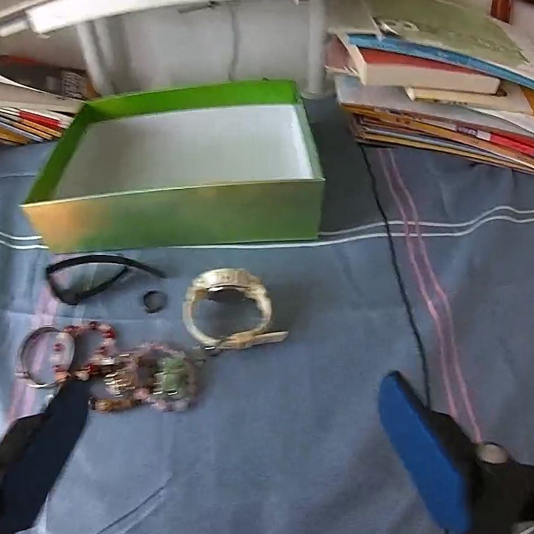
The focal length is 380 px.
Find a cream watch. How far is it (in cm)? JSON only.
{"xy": [222, 283], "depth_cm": 28.1}
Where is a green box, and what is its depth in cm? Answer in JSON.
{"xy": [211, 162], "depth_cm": 42.9}
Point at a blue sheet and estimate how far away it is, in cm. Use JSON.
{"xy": [266, 513], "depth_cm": 20.9}
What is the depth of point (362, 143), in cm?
42.9
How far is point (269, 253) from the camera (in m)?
0.344
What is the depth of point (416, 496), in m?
0.201
